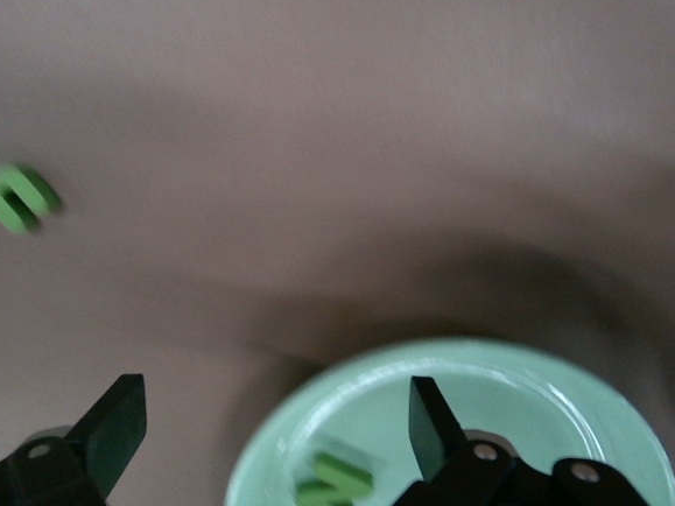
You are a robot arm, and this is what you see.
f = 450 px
> how much further does the gripper need to advance to be level with the green plate seen at (520, 394)
Options: 0.6 inches | 0.3 inches | 0.9 inches | 1.6 inches
1.6 inches
> Horizontal and vertical move so the jaws point at the small green foam letter seen at (15, 194)?
Options: left: 4.5 inches, then down: 3.0 inches | right: 4.5 inches, then down: 3.0 inches | left: 4.5 inches, then up: 3.0 inches | right: 4.5 inches, then up: 3.0 inches
left: 4.5 inches, then up: 3.0 inches
> From the fingertips, how far forward (along the gripper axis) is the small green foam letter seen at (15, 194)?
Options: 6.5 inches | 1.4 inches | 13.8 inches | 3.1 inches
1.4 inches
> Need the left-right offset of the green plate seen at (520, 394) wrt the fingertips.
Options: left: 4.3 inches | right: 4.3 inches
right: 4.3 inches
